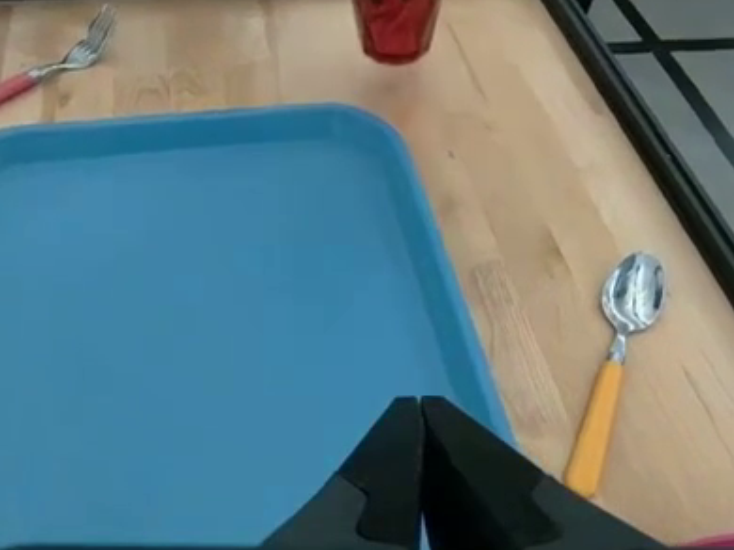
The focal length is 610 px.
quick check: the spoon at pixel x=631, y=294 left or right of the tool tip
right

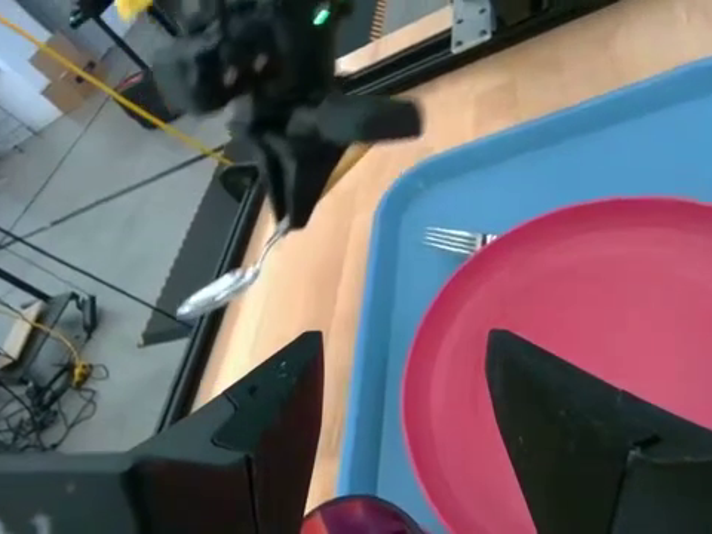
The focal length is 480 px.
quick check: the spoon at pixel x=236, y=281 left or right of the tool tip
left

